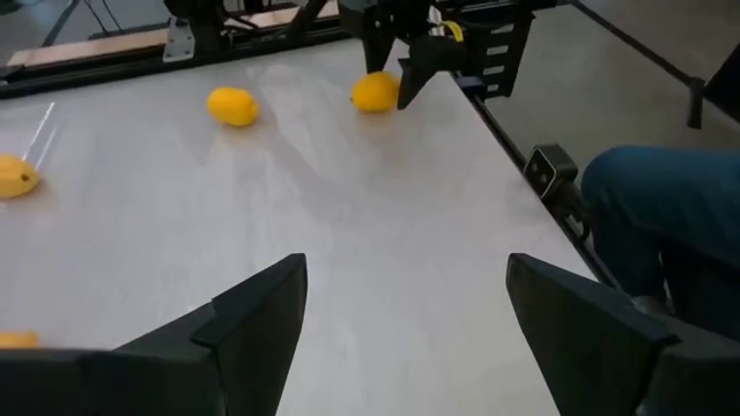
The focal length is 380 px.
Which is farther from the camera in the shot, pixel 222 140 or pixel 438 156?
pixel 222 140

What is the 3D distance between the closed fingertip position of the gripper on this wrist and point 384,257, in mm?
270

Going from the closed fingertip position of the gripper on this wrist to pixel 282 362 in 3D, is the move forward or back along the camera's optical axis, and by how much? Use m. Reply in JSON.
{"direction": "back", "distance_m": 0.022}

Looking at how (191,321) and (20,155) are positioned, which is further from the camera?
(20,155)

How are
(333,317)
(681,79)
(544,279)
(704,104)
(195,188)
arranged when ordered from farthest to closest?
(681,79) → (704,104) → (195,188) → (333,317) → (544,279)

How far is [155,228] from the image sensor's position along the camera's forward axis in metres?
0.417

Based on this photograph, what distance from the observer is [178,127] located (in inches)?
20.82

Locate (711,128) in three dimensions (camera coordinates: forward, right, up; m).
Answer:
(1.691, 1.544, 0.379)

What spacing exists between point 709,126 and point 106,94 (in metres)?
2.270

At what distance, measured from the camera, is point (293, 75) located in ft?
1.967

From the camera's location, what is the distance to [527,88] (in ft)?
6.455

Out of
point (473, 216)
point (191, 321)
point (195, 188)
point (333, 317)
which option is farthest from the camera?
point (195, 188)

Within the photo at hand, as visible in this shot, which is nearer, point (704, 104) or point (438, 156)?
point (438, 156)

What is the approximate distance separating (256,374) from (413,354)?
0.869ft

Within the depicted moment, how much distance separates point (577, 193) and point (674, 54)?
2410mm

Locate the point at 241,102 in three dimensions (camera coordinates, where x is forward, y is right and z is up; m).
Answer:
(0.500, -0.177, 0.147)

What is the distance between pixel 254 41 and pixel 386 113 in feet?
0.992

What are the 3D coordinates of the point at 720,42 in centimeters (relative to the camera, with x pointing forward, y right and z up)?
(212.3, 198.5, 96.9)

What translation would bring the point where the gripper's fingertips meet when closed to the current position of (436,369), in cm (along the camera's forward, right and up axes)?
(19.8, 4.2, -11.1)

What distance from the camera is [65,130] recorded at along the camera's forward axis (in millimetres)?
539

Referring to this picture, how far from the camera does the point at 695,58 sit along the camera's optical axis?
203.6cm

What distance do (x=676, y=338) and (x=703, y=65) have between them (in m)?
2.713

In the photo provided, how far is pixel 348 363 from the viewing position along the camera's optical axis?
1.031 ft

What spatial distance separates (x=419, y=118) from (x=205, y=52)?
1.291 feet

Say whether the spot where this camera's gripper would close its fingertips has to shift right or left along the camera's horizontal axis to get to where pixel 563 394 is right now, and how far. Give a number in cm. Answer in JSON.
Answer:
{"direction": "right", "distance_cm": 3.1}

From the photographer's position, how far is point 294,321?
94 mm

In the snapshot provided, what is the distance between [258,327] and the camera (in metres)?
0.073
